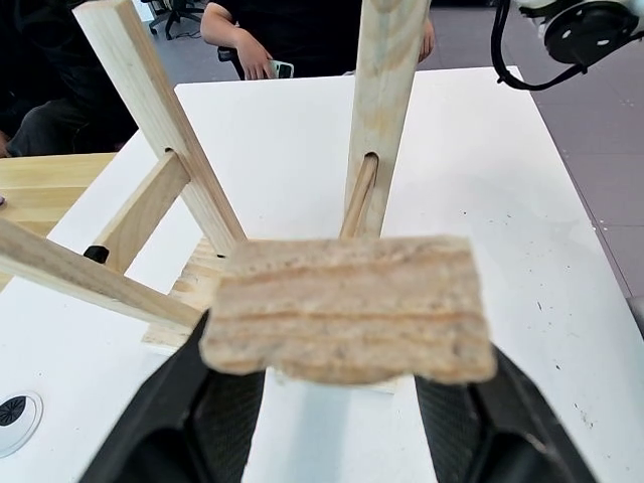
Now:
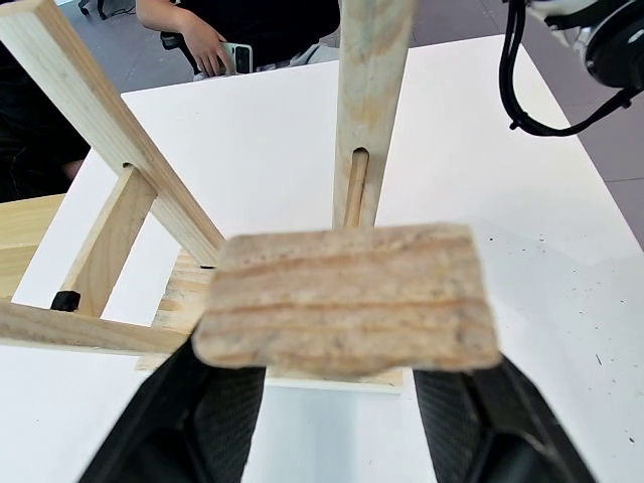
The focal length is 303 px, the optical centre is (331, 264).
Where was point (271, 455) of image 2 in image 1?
hidden
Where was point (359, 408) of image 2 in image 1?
hidden
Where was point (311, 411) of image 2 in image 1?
hidden
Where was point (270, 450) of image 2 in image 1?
hidden
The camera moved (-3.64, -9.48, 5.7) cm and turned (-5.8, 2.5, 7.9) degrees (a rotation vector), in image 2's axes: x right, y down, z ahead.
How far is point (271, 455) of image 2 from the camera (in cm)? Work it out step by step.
Match in image 1: hidden, so can't triangulate
Depth by eye ~ 22.9 cm
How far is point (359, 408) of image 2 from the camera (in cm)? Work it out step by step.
Match in image 1: hidden, so can't triangulate
Depth by eye ~ 24.0 cm
